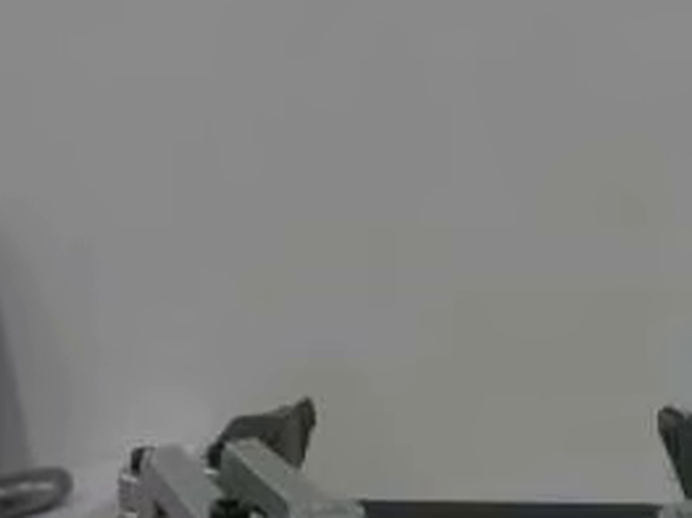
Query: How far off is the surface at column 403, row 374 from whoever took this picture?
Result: 69.0 centimetres
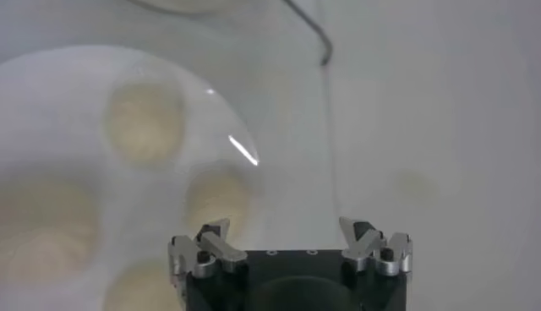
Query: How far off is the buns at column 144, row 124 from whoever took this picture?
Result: 30.2 centimetres
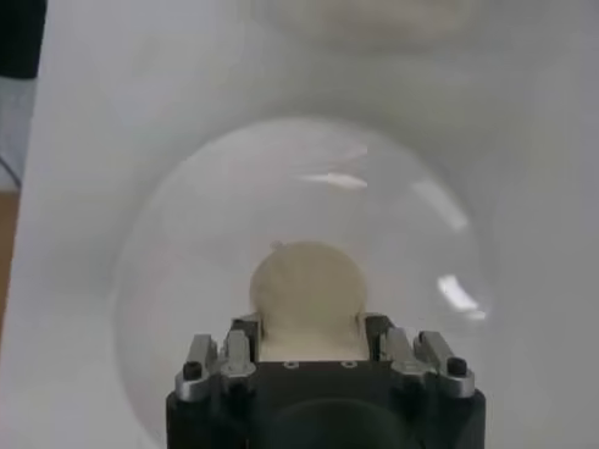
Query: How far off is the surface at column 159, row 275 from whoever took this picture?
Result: 31.8 centimetres
